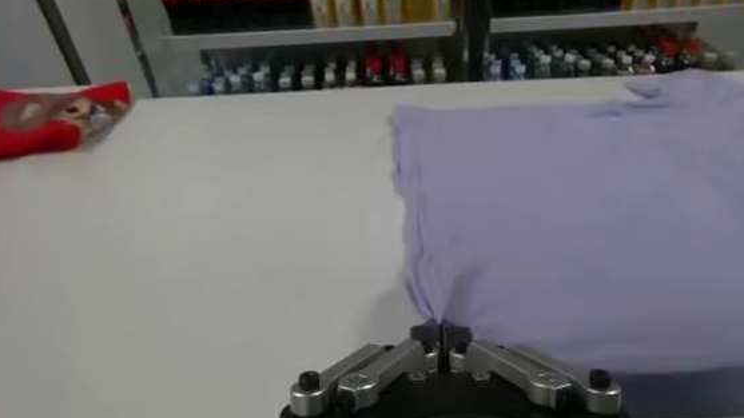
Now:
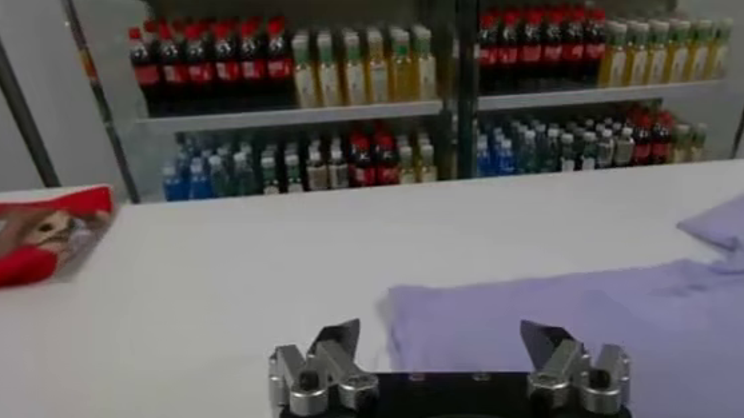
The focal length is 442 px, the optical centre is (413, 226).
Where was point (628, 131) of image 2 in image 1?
[650, 59]
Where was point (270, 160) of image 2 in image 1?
[287, 80]
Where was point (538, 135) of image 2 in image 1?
[555, 61]
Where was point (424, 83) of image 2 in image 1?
[437, 2]
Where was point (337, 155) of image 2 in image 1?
[351, 77]
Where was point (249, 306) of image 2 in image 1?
[232, 171]
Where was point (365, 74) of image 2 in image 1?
out of view
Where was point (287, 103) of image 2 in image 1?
[303, 22]
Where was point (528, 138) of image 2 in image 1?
[543, 63]
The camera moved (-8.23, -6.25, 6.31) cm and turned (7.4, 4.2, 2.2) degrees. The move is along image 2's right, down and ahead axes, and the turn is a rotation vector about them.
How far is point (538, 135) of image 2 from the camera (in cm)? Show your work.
Same point in image 1: (555, 61)
Lens distortion: small
Corrected for the turn = (555, 61) rotated by (-7.4, -4.2, -2.2) degrees = (510, 122)
Parallax in x = 510 - 538 = -28 px
Pixels from centre = 510 - 413 = 97 px
Depth = (focal length × move right - pixels from centre × move ahead) / parallax = (442 × (-8.23) - 97 × 6.31) / (-28) = (-3637.66 - 612.07) / (-28) = -4249.73 / (-28) = 151.8 cm
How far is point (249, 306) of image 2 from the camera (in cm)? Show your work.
Same point in image 1: (232, 171)
Lens distortion: small
Corrected for the turn = (232, 171) rotated by (-7.4, -4.2, -2.2) degrees = (193, 235)
Parallax in y = 235 - 306 = -71 px
Pixels from centre = 235 - 226 = 9 px
Depth = (focal length × move down - pixels from centre × move ahead) / parallax = (442 × (-6.25) - 9 × 6.31) / (-71) = (-2762.5 - 56.79) / (-71) = -2819.29 / (-71) = 39.7 cm
